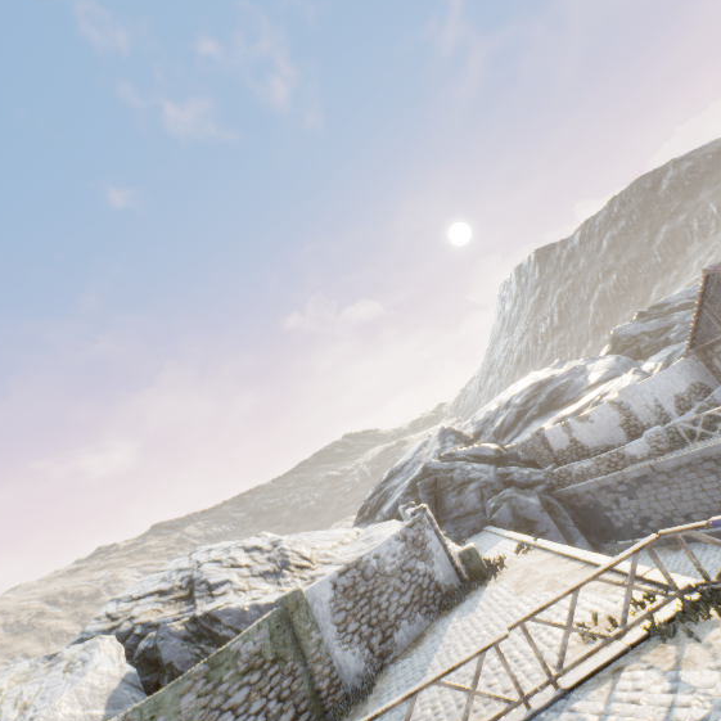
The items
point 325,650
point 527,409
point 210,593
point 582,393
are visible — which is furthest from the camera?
point 527,409

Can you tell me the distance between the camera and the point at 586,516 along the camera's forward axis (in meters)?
20.9

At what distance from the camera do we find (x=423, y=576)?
14446 mm

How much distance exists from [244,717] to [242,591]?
7837 mm

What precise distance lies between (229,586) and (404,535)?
841 centimetres

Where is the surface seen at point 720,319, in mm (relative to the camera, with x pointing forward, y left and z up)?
(18679, -16869, 1891)

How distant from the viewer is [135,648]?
15.5 m

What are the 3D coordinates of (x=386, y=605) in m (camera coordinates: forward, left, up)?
(13.27, -0.86, -7.90)

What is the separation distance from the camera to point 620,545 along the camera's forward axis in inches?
757

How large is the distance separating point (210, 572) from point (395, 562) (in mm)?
10187

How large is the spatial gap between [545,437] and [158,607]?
815 inches

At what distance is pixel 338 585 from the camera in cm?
1291

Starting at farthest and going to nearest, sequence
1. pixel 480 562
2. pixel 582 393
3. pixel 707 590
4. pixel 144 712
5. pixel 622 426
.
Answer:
1. pixel 582 393
2. pixel 622 426
3. pixel 480 562
4. pixel 144 712
5. pixel 707 590

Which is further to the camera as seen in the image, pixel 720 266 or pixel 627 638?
pixel 720 266

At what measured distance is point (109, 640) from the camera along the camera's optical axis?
13.8 meters

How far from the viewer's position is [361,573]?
13.4 meters

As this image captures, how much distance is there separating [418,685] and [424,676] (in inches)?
152

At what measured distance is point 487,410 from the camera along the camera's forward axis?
3820cm

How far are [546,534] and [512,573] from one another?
819 cm

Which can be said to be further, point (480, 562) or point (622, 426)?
point (622, 426)

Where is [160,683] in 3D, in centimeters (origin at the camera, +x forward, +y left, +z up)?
(1249, 590, -956)

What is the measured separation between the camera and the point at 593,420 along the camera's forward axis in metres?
20.5

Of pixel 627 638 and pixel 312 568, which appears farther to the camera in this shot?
pixel 312 568
